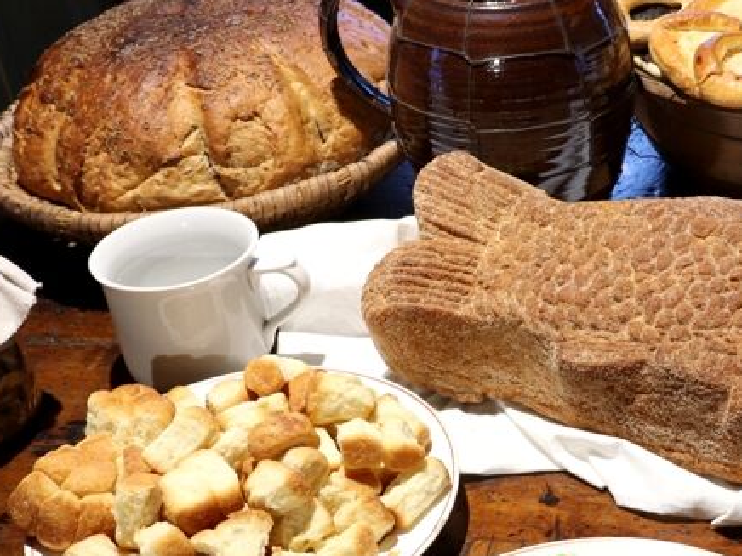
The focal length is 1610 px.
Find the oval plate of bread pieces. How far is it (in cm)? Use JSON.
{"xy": [237, 504], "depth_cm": 77.9}
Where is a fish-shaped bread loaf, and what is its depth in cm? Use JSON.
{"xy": [705, 332], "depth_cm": 83.2}
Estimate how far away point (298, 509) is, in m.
0.776
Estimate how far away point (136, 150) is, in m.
0.979
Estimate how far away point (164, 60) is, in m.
0.999
